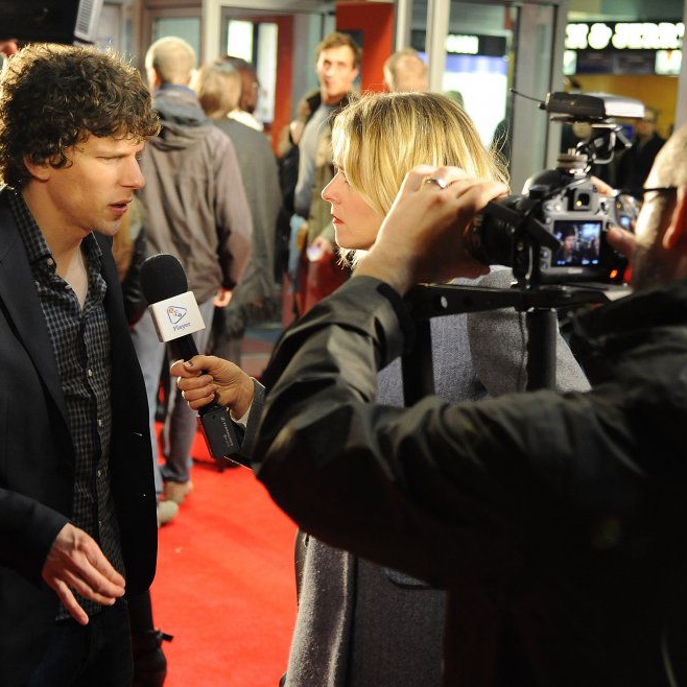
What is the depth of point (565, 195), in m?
1.291
